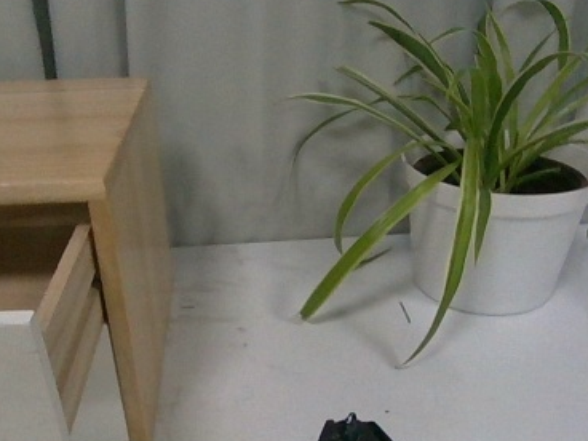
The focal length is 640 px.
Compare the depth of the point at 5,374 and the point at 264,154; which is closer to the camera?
the point at 5,374

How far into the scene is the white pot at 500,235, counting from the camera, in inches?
about 22 inches

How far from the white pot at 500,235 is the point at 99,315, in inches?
about 14 inches

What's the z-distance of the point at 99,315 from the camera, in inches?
about 15 inches

